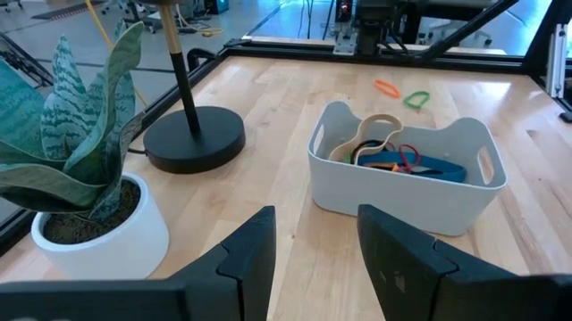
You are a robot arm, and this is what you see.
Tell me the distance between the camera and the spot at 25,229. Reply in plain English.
Judging by eye, the spot at 25,229 is 32.9 cm from the camera.
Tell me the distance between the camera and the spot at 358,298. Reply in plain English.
Judging by eye, the spot at 358,298 is 26.8 cm from the camera.
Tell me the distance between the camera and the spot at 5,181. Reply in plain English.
Judging by eye, the spot at 5,181 is 16.2 cm from the camera.
